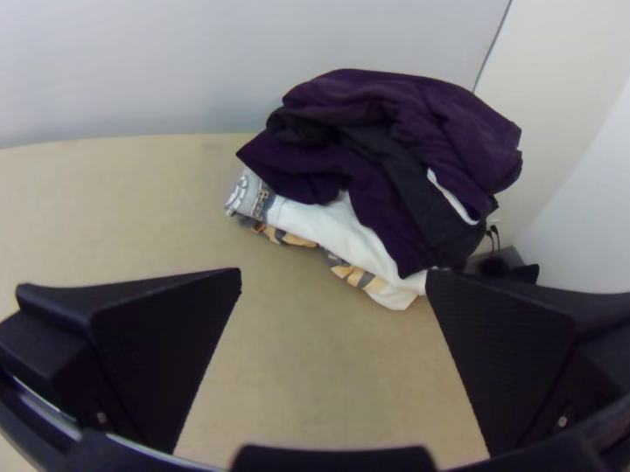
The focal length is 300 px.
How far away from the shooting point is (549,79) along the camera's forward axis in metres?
0.59

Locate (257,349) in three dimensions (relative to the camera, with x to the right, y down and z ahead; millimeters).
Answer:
(-60, 118, 292)

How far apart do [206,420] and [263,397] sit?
0.06 meters

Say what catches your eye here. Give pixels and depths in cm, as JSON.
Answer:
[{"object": "rumpled dark purple garment", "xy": [449, 121], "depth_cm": 24.1}]

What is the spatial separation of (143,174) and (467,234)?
0.45 meters

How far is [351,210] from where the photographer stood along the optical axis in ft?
1.09

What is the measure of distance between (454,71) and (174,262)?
2.195 ft

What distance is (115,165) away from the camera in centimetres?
40.7

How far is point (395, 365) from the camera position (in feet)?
0.99

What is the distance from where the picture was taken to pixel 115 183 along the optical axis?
0.39m

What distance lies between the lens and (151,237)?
13.64 inches

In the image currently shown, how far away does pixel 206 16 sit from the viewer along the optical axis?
374 millimetres

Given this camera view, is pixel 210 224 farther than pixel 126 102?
No

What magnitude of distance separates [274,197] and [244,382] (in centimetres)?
20.2

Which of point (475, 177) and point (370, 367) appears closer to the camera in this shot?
point (475, 177)

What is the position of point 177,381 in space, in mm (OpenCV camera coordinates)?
(-37, 40, 69)

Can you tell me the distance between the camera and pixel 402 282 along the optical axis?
0.962 feet
